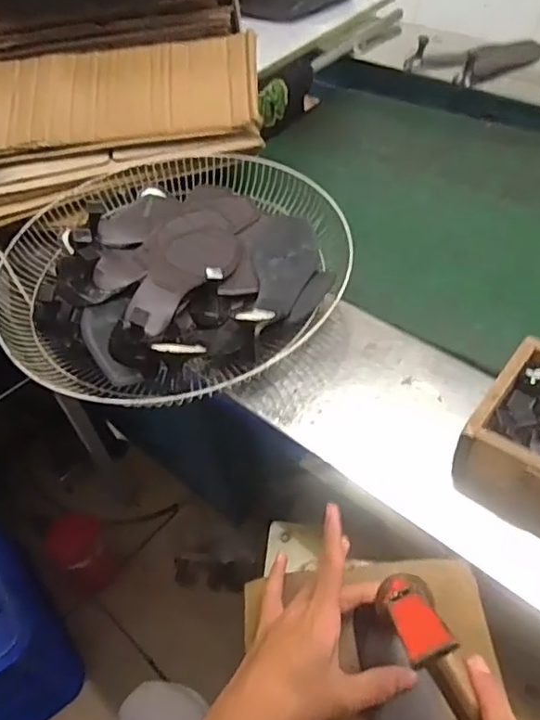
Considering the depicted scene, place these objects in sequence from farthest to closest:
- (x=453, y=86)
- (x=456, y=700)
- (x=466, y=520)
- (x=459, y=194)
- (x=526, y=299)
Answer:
(x=453, y=86), (x=459, y=194), (x=526, y=299), (x=466, y=520), (x=456, y=700)

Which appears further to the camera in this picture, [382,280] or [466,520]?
[382,280]

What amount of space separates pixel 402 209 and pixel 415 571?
1.839 ft

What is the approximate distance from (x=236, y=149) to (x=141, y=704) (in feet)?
2.472

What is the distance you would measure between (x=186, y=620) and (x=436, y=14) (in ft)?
6.451

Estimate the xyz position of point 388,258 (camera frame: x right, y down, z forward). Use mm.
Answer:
(160, -138, 791)

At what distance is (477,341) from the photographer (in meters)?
0.730

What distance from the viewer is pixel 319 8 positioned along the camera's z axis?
1292 mm

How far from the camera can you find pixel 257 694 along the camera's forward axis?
0.379 meters

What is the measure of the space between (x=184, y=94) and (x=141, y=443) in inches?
33.98

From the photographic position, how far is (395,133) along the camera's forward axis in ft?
3.542

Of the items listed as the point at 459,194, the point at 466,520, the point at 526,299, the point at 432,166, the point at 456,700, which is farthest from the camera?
the point at 432,166

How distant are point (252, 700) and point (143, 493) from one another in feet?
3.793

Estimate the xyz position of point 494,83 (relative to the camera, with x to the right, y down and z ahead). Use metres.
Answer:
(0.410, -0.507, 1.071)

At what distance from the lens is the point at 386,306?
75.7 cm

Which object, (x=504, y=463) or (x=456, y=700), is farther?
(x=504, y=463)

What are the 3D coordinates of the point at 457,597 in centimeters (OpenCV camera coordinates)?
(14.6, 18.5, 45.6)

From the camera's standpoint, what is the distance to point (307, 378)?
659 mm

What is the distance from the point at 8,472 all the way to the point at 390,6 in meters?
1.389

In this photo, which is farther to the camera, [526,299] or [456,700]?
[526,299]

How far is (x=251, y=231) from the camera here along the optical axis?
2.560ft

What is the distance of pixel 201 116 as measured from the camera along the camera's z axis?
0.883 m

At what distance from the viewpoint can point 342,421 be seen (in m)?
0.629
